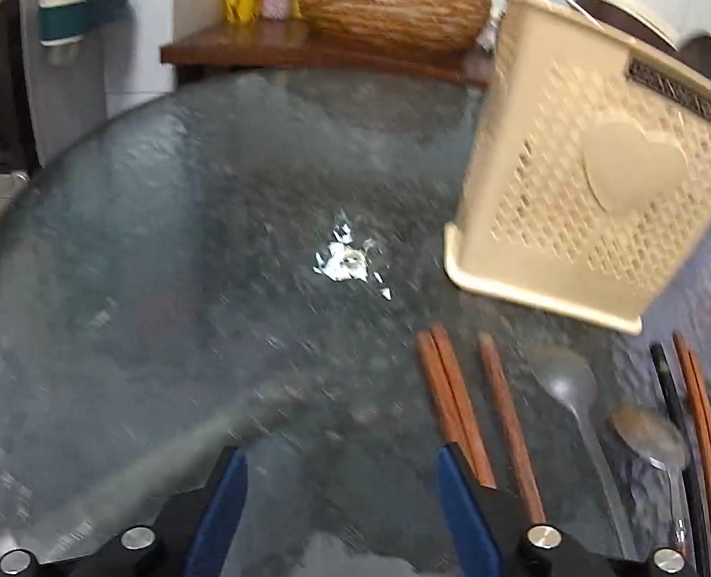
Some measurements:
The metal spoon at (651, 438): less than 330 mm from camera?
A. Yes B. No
A. Yes
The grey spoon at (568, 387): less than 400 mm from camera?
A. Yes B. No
A. Yes
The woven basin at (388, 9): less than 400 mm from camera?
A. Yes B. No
B. No
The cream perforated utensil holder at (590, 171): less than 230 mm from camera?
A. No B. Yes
B. Yes
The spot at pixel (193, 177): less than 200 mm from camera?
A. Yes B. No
B. No
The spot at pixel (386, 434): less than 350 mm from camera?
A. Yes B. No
A. Yes
